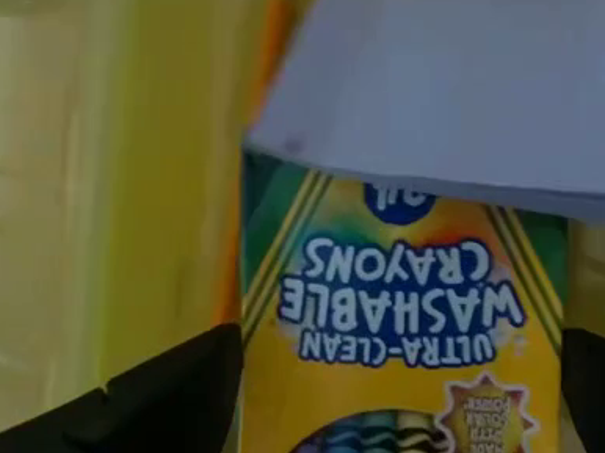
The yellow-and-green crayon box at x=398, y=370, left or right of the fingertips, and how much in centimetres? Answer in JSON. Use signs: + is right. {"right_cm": -0.3}
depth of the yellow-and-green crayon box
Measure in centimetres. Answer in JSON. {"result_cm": 10.5}
